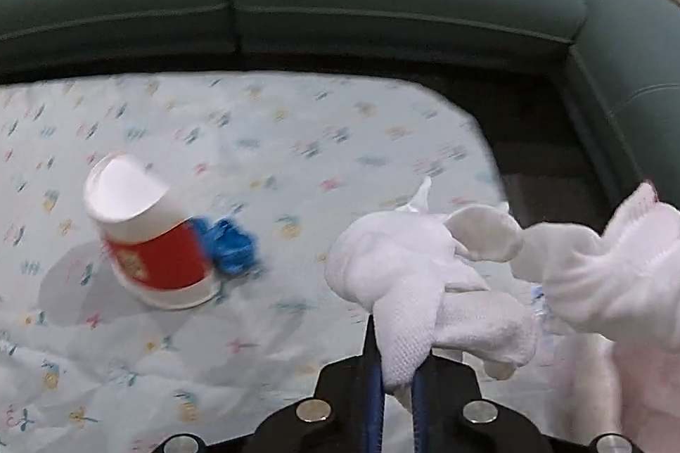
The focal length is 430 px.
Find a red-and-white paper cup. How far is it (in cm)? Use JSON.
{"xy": [150, 236], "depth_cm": 18.4}
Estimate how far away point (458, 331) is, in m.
0.10
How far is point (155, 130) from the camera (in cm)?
30.5
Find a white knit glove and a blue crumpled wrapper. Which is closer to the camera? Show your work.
White knit glove: at (432, 278), depth ≈ 11.0 cm
Blue crumpled wrapper: at (230, 245), depth ≈ 24.7 cm
Depths: 11.0 < 24.7
Answer: white knit glove
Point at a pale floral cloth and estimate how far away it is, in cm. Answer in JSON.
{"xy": [43, 390], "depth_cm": 18.1}
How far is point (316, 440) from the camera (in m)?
0.07
